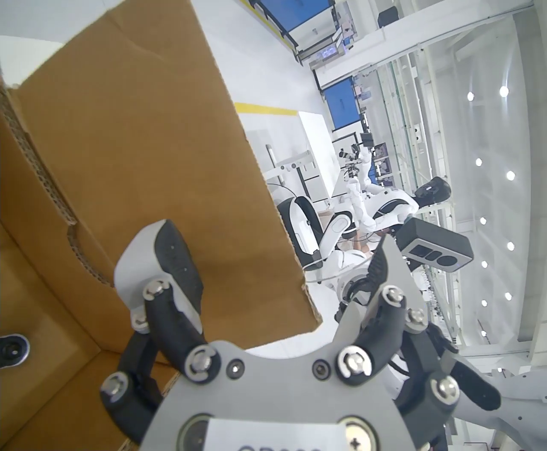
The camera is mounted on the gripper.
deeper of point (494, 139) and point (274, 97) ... point (494, 139)
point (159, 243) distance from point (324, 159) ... 166 cm
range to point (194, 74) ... 10 cm
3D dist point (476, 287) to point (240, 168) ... 773 cm
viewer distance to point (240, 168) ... 11 cm
